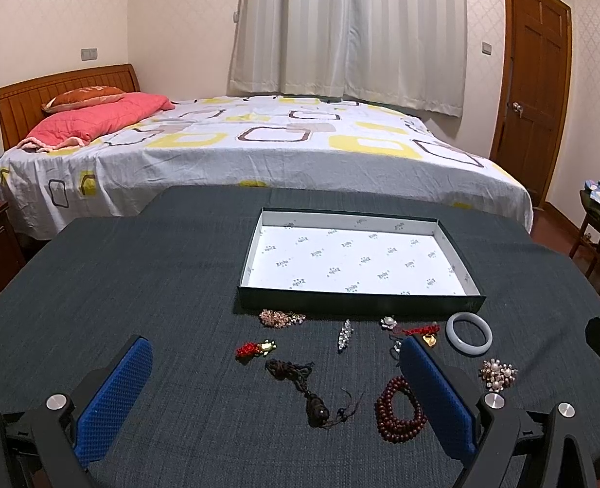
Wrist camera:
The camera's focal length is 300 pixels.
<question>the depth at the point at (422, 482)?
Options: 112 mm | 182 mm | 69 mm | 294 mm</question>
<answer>182 mm</answer>
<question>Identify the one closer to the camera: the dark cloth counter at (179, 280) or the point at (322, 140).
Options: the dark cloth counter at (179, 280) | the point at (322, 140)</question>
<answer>the dark cloth counter at (179, 280)</answer>
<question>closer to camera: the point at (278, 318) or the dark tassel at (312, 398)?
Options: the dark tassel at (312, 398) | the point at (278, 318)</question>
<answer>the dark tassel at (312, 398)</answer>
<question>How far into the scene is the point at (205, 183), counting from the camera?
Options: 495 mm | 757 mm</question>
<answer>757 mm</answer>
